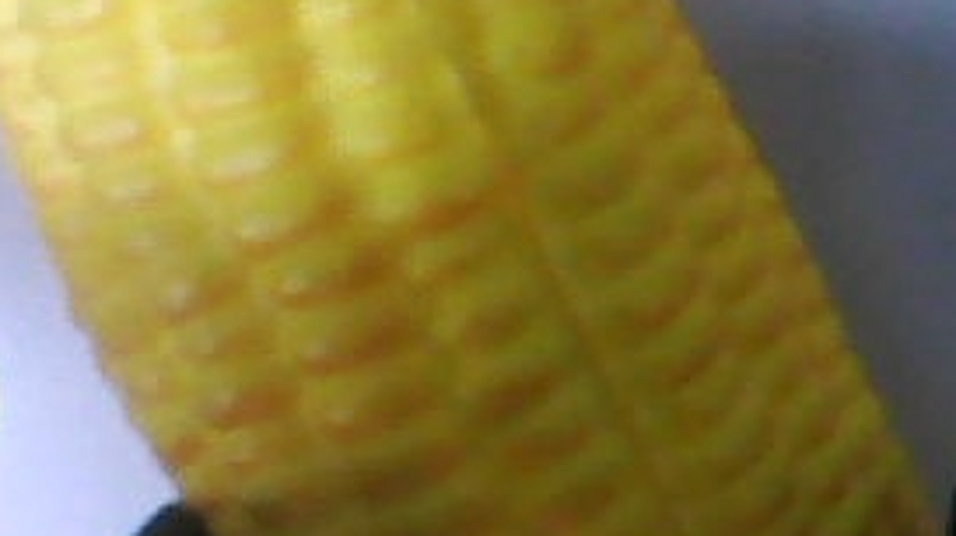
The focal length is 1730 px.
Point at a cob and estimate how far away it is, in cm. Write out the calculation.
Location: (449, 296)
Edges: (116, 376), (720, 89)
Span in the image = √((720 − 116)² + (376 − 89)²) = 669 px
Actual span ≈ 4.3 cm
Distance from the camera = focal length × actual span / span in the image = 1730 × 4.3 / 669 = 11.1 cm
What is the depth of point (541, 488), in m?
0.104
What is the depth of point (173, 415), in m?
0.107
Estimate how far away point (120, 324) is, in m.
0.106
